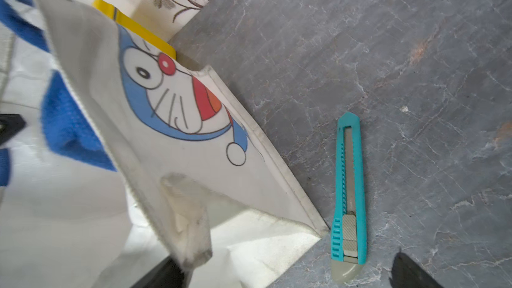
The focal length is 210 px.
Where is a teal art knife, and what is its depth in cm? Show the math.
Location: (348, 233)
Edges: (335, 197), (364, 197)
Apparent size = 364 − 335 = 29 px
Physical size ≈ 2.8 cm
Depth = focal length × physical size / apparent size = 210 × 2.8 / 29 = 20.3 cm
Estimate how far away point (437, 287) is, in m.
0.073
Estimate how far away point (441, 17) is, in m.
0.209
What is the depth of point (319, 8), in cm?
29.7
